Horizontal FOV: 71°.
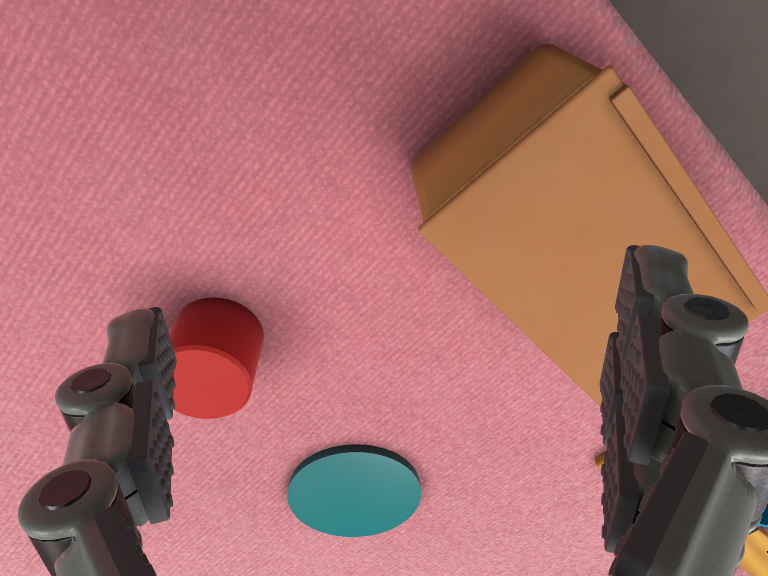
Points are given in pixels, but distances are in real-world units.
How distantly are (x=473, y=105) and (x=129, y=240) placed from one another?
219 mm

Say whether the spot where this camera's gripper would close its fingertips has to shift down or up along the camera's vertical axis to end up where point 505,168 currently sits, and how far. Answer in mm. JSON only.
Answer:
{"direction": "up", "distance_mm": 61}

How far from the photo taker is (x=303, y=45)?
0.273 meters

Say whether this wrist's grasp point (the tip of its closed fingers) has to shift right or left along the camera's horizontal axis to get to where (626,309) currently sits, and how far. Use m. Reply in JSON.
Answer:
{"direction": "right", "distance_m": 0.052}

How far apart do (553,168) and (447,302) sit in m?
0.153

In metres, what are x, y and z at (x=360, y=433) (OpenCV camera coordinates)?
(-0.019, 0.116, 0.428)

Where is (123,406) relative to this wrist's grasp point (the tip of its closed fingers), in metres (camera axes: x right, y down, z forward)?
(-0.054, 0.013, -0.037)

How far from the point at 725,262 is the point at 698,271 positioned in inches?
0.46

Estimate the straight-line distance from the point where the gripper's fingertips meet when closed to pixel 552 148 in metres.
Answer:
0.122

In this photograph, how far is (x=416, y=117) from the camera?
0.295 metres

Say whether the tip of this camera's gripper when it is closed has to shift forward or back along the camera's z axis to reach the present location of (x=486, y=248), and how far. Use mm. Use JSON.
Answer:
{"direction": "forward", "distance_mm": 99}

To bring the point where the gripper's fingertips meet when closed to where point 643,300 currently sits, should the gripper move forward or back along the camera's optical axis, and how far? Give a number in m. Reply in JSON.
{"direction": "back", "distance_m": 0.033}

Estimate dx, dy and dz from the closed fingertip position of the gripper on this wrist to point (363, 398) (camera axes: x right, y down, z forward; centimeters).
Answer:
(-1.7, 7.3, 26.2)

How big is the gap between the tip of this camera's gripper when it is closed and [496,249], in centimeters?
11.5

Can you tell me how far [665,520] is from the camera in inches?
2.62

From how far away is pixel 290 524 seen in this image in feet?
1.600

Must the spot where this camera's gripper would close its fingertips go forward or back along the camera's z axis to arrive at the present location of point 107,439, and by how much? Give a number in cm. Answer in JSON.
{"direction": "back", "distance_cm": 4.4}

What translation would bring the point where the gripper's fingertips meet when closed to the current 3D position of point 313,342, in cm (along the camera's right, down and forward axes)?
(-5.1, 2.8, 23.1)

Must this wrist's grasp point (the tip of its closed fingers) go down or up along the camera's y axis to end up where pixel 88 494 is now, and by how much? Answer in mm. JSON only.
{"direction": "down", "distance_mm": 24}

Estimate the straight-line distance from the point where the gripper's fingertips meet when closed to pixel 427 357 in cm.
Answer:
24.8
